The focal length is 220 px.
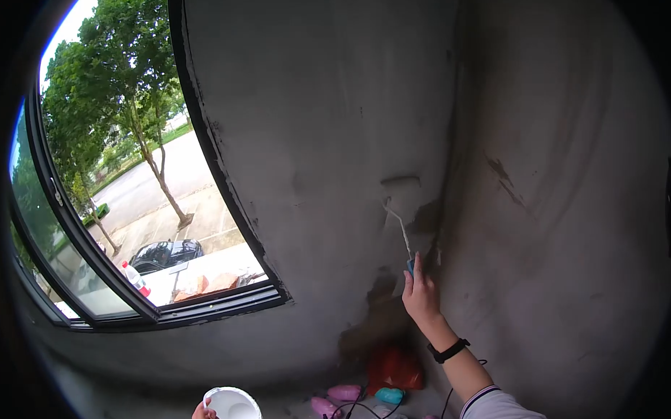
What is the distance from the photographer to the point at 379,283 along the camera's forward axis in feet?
2.628

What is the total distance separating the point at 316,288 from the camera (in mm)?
684

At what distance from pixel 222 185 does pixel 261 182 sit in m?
0.078

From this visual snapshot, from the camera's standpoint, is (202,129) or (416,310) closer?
(202,129)

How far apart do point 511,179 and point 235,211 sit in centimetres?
58.1

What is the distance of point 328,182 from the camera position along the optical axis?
1.524ft

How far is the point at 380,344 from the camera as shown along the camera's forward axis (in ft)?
3.686

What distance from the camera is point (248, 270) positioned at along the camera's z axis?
0.823m

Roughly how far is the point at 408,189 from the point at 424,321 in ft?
1.049

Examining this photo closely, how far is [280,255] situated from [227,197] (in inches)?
8.54

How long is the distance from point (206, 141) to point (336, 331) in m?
0.990

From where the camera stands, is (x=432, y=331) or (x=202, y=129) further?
(x=432, y=331)

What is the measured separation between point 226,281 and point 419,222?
0.709 meters

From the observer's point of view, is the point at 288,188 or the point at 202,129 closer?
the point at 202,129

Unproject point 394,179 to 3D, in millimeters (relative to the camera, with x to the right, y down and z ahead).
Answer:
(139, -72, 508)

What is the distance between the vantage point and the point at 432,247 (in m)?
0.731

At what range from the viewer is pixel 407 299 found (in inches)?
16.92

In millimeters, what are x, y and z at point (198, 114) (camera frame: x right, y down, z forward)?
(-236, -160, 299)

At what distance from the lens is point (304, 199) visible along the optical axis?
471mm

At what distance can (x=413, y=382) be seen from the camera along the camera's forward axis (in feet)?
3.581

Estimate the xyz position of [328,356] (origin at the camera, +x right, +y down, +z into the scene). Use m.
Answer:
(-0.055, 0.893, 1.130)
